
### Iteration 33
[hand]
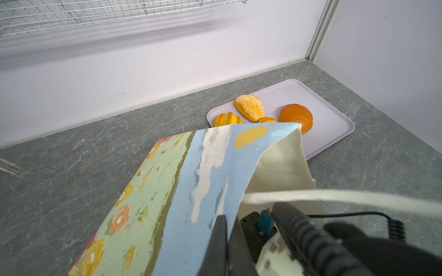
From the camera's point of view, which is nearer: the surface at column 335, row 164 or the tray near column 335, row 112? The surface at column 335, row 164.
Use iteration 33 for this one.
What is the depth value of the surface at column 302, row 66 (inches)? 26.2 inches.
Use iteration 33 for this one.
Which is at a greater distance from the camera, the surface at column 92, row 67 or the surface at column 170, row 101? The surface at column 170, row 101.

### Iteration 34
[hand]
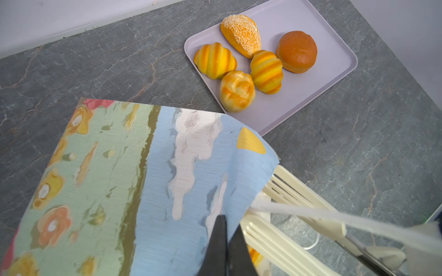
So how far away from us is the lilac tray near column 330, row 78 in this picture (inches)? 15.4 inches.
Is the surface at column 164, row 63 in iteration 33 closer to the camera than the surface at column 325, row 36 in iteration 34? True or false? False.

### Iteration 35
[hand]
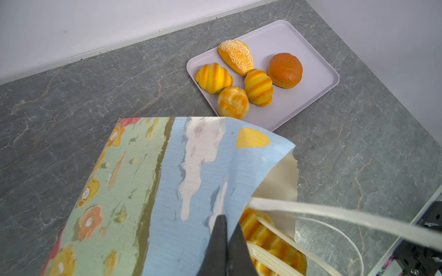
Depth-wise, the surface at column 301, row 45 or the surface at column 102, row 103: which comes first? The surface at column 102, row 103.
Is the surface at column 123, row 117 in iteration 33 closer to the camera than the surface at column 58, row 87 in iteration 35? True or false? False.
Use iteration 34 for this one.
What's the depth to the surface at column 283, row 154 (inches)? 13.0 inches.
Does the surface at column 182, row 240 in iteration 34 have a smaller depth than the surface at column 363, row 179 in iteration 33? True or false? True.
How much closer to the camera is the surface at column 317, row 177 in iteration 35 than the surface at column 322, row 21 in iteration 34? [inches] 2.5 inches.
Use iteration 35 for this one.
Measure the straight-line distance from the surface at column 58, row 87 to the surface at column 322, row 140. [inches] 25.3 inches.
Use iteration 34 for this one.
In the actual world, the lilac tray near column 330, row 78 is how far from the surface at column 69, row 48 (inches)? 23.8 inches.
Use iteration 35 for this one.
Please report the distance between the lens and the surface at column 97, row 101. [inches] 14.1 inches.
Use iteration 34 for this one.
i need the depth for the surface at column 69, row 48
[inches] 13.1 inches.
